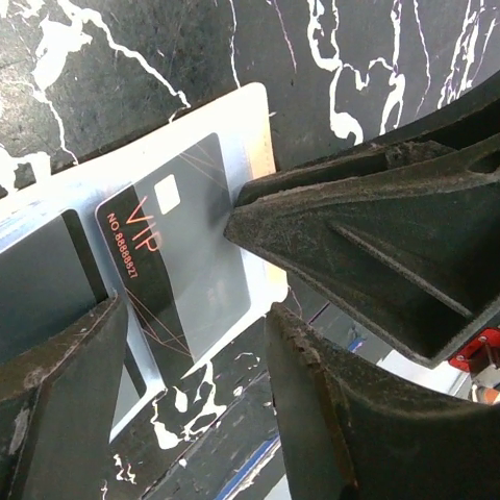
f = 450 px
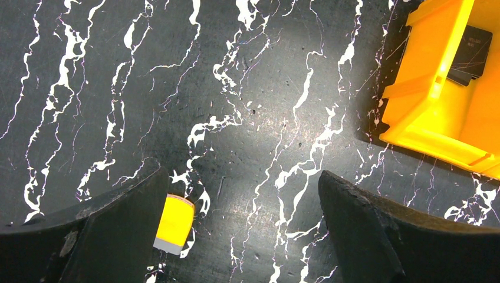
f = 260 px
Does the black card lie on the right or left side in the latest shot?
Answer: Right
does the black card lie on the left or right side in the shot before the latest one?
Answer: Left
